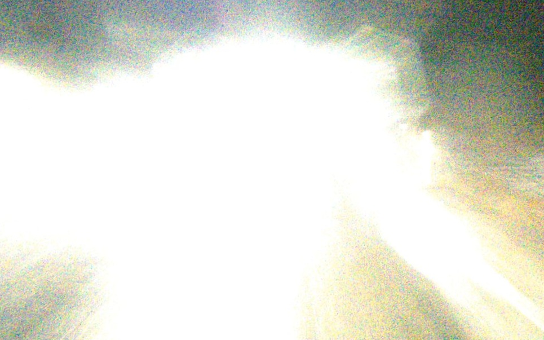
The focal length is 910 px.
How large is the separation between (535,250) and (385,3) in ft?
140

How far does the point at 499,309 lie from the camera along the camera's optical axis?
23.1ft

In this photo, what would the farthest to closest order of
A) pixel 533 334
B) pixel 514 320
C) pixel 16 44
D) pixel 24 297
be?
pixel 16 44 > pixel 24 297 > pixel 514 320 > pixel 533 334

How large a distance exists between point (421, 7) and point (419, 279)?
103ft

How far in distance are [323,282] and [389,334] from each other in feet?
5.20

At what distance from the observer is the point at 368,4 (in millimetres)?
53834

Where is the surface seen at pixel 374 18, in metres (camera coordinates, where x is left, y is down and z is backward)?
(-6.05, -8.48, -53.11)

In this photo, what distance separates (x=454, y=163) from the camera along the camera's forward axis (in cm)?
2141

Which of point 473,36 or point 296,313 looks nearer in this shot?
point 296,313

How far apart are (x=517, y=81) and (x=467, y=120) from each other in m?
6.72

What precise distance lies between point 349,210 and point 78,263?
543 centimetres

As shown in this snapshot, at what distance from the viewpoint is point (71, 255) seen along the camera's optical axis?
31.1 ft

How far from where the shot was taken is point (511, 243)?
9591 mm

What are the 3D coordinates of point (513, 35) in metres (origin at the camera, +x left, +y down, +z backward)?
(-8.60, -4.54, -31.89)

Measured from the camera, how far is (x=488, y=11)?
3489 centimetres

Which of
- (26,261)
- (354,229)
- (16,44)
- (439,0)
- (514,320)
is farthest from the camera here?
(16,44)

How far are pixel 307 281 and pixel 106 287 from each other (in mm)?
1747

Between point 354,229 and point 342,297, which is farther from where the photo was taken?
point 354,229

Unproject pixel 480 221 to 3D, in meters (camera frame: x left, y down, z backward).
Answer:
(-2.62, 0.62, -11.42)

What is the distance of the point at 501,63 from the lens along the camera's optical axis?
103 feet

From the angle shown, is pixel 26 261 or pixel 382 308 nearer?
pixel 382 308

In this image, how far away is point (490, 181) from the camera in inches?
622

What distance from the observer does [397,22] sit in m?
56.0
